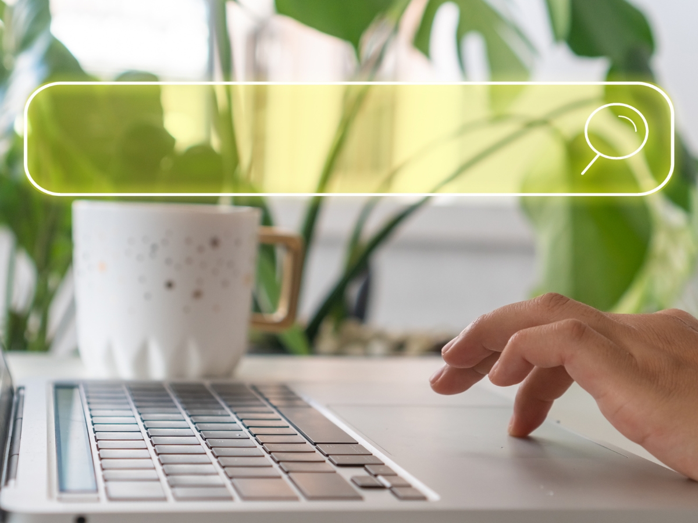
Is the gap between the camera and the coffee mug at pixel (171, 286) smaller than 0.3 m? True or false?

false

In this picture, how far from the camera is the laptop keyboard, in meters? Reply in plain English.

It's about 0.377 m away.

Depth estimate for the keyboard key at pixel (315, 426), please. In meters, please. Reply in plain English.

0.414 m.

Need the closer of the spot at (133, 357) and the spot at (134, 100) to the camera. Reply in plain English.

The spot at (133, 357) is closest.

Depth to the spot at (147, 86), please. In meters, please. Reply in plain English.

It's roughly 0.642 m from the lens.

